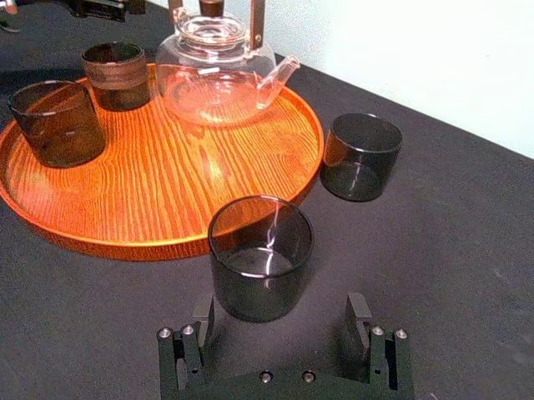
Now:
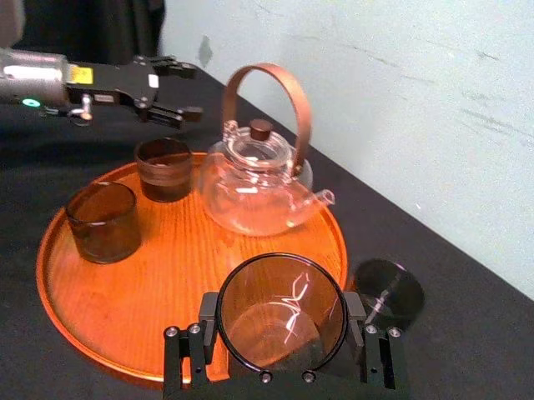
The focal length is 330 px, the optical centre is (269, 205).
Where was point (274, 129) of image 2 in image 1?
hidden
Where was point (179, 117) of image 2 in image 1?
[121, 5]
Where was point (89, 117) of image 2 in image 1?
[14, 10]
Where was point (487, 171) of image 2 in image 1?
[450, 24]
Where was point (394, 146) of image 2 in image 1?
[354, 25]
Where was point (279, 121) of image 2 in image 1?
hidden
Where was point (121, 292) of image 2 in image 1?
[92, 188]
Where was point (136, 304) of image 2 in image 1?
[110, 195]
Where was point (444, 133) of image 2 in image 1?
out of view
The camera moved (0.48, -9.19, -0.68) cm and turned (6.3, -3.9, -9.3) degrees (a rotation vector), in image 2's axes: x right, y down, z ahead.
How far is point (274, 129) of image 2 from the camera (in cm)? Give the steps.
Match in image 1: hidden, so can't triangulate
Depth by eye ≈ 65.0 cm
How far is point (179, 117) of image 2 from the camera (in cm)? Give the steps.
Match in image 1: (121, 5)
Lens distortion: small
With the camera's turn undone = (121, 5) rotated by (-6.3, 3.9, 9.3) degrees = (183, 38)
Disparity in y = 38 − 117 = -79 px
Pixels from centre = 38 − 205 = -167 px
Depth = (focal length × move down − pixels from centre × move ahead) / disparity = (330 × (-9.19) − (-167) × (-0.68)) / (-79) = (-3032.7 − 113.56) / (-79) = -3146.26 / (-79) = 39.8 cm
